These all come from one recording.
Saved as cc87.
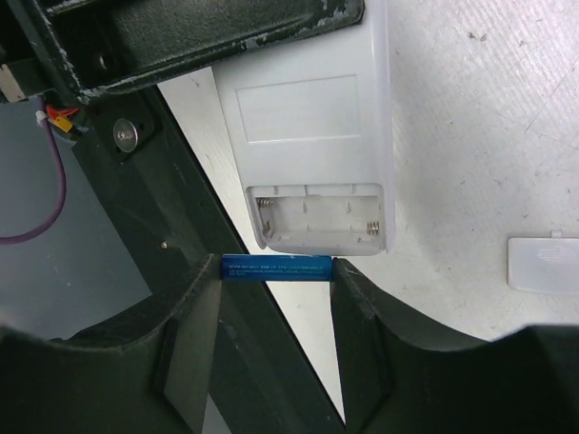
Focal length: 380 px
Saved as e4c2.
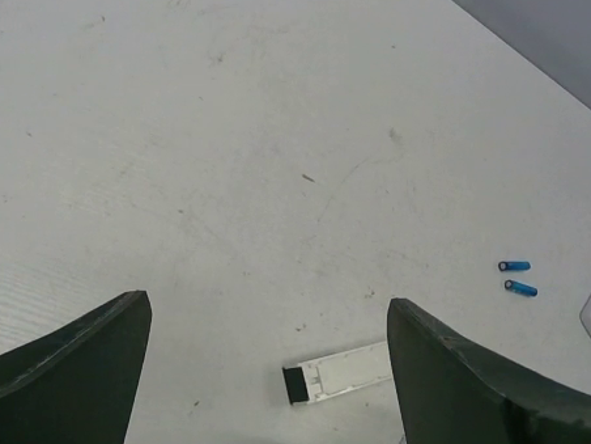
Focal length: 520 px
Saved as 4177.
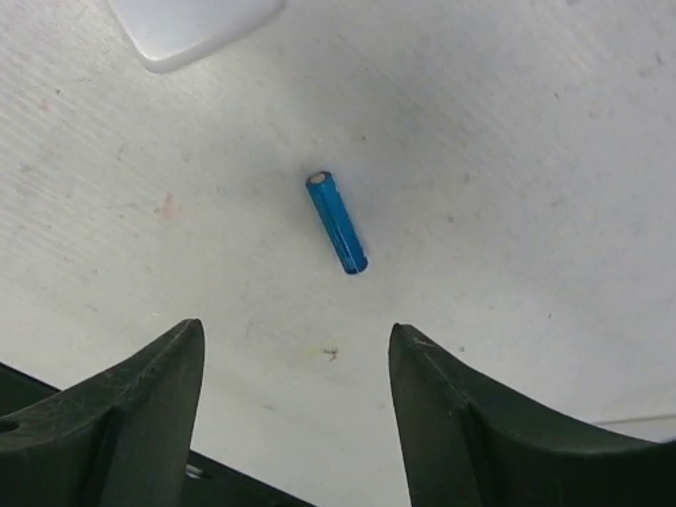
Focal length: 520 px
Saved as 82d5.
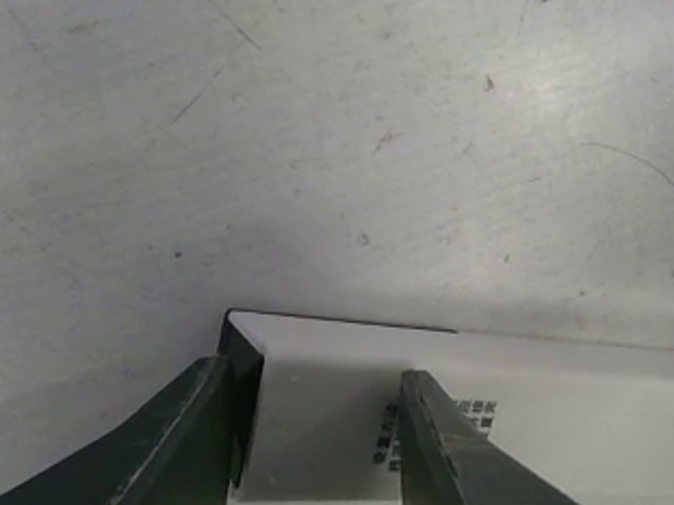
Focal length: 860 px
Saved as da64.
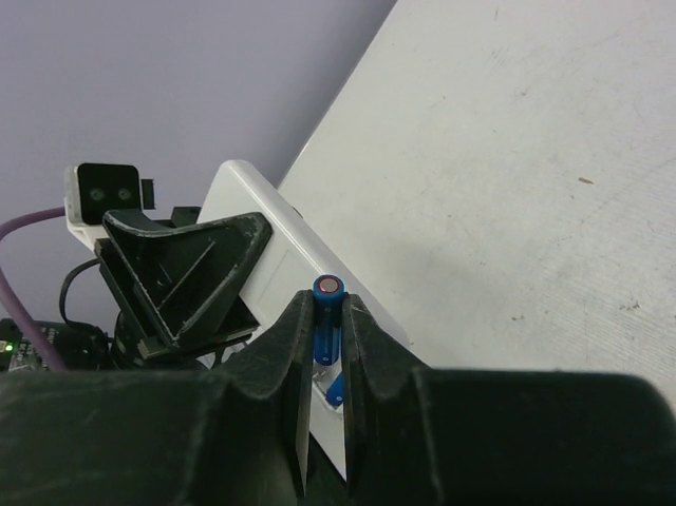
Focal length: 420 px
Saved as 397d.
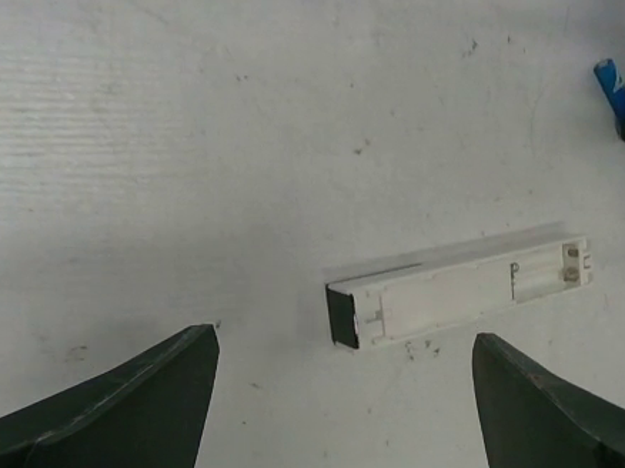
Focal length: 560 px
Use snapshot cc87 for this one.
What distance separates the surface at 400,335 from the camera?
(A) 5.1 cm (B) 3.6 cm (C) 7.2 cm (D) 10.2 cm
C
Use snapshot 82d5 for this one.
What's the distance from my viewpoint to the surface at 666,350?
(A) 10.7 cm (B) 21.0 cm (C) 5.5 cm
B
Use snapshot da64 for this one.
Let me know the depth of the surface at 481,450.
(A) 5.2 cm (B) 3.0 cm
B
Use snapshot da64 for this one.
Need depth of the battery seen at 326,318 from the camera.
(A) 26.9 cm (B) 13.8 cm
B
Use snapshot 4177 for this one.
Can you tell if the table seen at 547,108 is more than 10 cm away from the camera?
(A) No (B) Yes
B
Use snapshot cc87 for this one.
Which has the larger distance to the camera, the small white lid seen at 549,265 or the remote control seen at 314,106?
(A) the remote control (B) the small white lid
B
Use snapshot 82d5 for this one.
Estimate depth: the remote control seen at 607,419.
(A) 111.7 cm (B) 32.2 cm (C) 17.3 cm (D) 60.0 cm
C
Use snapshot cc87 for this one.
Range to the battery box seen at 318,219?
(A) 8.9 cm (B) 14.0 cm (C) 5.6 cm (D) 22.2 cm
B
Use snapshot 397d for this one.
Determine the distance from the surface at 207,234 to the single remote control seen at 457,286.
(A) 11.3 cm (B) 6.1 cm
A
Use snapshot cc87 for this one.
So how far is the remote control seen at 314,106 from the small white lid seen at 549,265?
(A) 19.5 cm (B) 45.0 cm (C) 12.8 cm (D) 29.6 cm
A
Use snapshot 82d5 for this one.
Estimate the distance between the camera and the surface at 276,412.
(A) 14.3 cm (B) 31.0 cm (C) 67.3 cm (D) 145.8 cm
A
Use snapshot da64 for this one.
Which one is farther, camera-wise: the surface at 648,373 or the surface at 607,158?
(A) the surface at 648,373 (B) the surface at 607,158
B
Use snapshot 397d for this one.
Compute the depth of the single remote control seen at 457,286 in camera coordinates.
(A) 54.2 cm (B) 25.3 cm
B
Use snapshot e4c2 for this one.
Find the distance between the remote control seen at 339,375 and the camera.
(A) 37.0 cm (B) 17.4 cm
A
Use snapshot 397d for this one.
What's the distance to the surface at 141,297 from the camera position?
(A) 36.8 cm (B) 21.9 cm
B
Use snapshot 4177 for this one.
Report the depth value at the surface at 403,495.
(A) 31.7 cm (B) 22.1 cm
A
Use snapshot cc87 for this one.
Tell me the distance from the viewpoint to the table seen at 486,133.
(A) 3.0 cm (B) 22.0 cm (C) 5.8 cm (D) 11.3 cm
B
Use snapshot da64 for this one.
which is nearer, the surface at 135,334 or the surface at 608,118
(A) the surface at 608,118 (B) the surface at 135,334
B
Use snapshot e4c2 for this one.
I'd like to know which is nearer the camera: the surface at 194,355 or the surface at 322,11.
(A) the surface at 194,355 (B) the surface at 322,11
A
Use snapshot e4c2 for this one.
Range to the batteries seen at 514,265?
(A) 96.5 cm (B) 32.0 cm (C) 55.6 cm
C
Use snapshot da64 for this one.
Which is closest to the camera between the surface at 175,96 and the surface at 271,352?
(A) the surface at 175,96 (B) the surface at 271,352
B
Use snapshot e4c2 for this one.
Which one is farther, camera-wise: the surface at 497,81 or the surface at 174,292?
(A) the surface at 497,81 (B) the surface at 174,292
A
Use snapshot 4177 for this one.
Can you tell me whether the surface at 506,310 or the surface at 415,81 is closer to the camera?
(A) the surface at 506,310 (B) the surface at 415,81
B
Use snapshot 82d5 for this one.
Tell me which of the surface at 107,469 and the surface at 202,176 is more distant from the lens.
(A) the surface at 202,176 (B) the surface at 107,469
A
